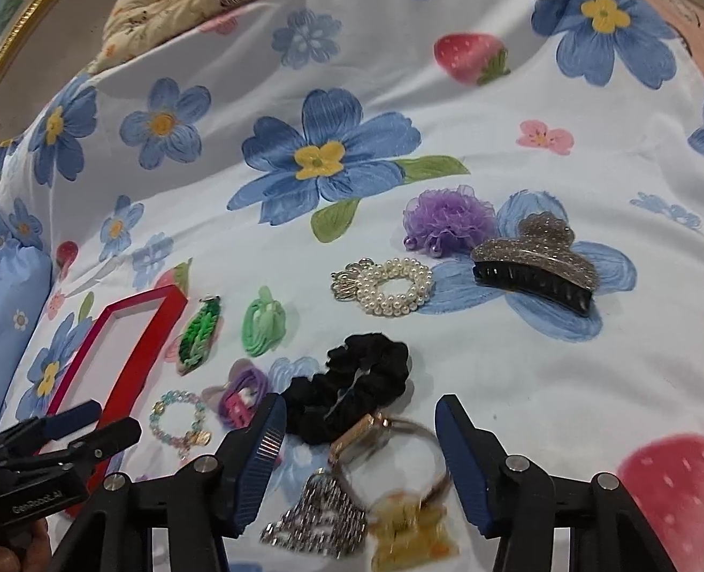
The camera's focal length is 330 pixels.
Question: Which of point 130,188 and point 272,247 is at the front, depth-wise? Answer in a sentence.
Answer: Looking at point 130,188 and point 272,247, the camera sits closer to point 272,247.

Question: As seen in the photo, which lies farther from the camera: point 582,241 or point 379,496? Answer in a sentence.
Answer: Of the pair point 582,241 and point 379,496, the one farther out is point 582,241.

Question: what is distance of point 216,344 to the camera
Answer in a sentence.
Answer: The distance from the camera to point 216,344 is 28.0 centimetres.

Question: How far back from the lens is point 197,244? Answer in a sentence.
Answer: The depth of point 197,244 is 42.4 centimetres.

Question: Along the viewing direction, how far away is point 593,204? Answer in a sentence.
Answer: The distance between the camera and point 593,204 comes out to 24.6 centimetres.

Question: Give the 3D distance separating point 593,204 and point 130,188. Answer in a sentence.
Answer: Point 130,188 lies at a distance from point 593,204 of about 71.2 centimetres.

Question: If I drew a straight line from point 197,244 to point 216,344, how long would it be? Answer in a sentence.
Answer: Going straight from point 197,244 to point 216,344 covers 20.4 centimetres.

